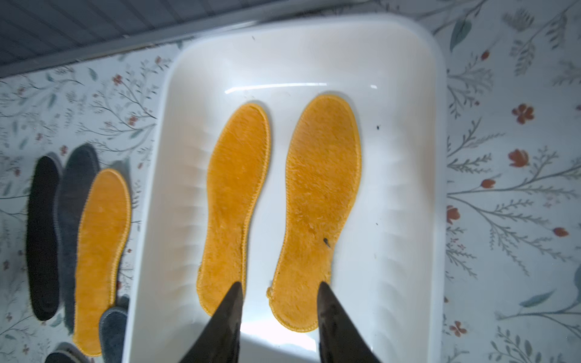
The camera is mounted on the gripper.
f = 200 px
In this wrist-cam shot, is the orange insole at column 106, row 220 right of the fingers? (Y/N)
N
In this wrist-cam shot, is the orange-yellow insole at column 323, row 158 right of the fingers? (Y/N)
Y
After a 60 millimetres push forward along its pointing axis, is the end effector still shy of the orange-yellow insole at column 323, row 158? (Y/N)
Y
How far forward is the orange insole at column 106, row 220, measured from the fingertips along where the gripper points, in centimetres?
About 16.6 centimetres
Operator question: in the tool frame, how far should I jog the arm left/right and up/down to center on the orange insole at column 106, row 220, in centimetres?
24.8 centimetres to the left, 8.9 centimetres down
